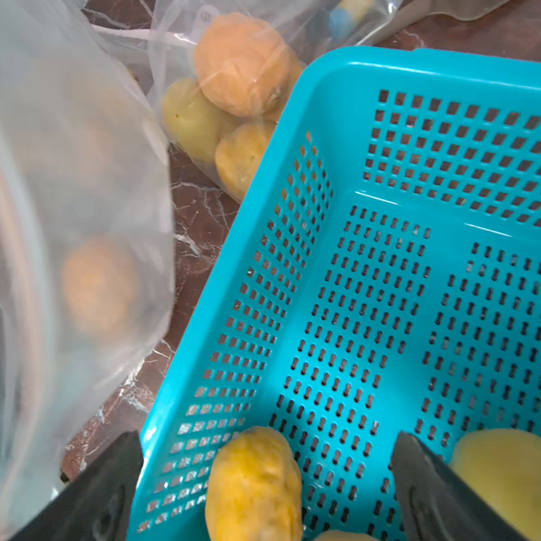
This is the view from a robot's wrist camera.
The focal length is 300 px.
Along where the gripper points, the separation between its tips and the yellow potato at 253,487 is 4.9 cm.
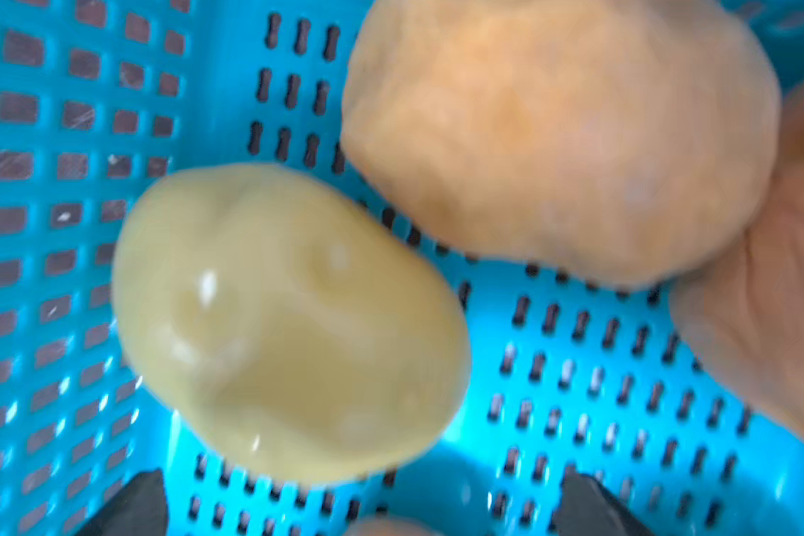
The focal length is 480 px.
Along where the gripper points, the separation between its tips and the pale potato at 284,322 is 2.0 cm.
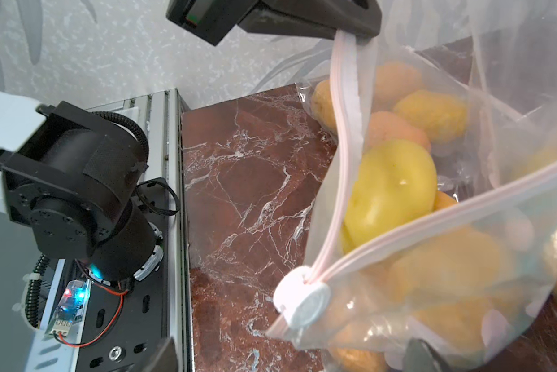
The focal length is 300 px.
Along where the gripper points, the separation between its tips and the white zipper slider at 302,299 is 3.4 cm.
